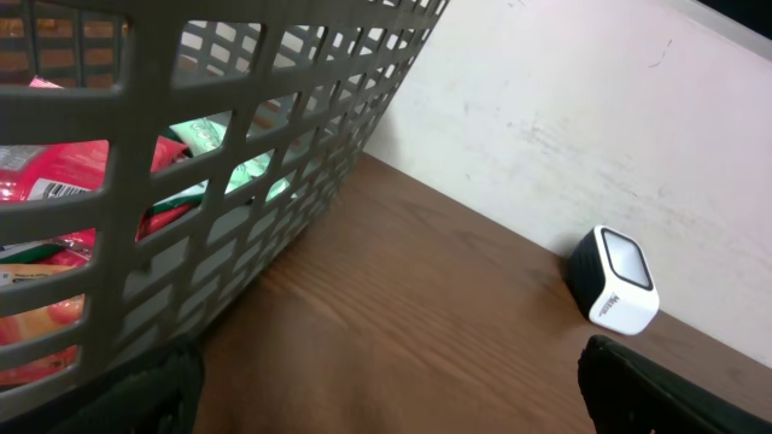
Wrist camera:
Q: would 0.2 m of forward travel leave the gripper short of the basket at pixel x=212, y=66
A. No
B. Yes
A: B
Q: What's the vertical misalignment between the gripper heading and the basket, seen in the wrist cam?
A. down: 0.035 m
B. up: 0.035 m
A: B
Q: L/R offset to the basket from the tips?
A. right: 0.183 m
B. left: 0.183 m
A: B
